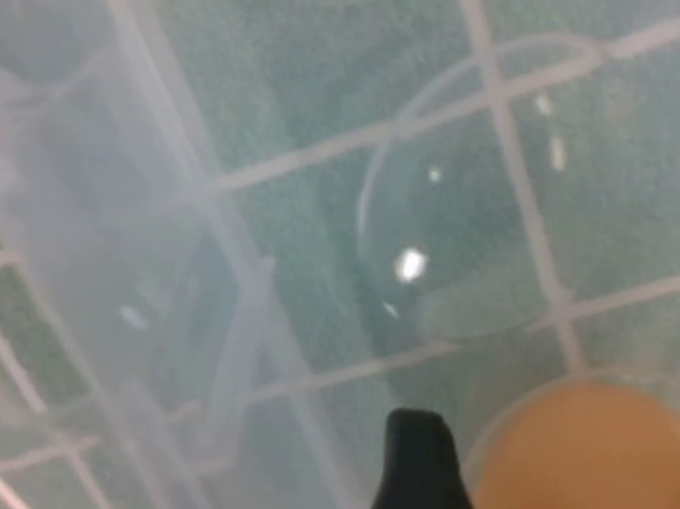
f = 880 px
Who is nearer to the camera, the spot at column 114, row 120 or the spot at column 3, row 431?
The spot at column 114, row 120 is nearer.

From where the camera stands, is the spot at column 559, row 15 or the spot at column 123, row 490 closer?
The spot at column 559, row 15 is in front.

distance camera the spot at column 419, row 359
It's 14.7 centimetres away.

How far are the spot at column 114, row 120 and the spot at column 563, row 244 from each other?
It's about 7.1 centimetres.

what depth is the spot at column 26, row 227 at
14.4 centimetres, roughly.

Length of the straight line joining the spot at column 26, row 227 and the spot at column 3, row 431?
Just about 4.5 centimetres.

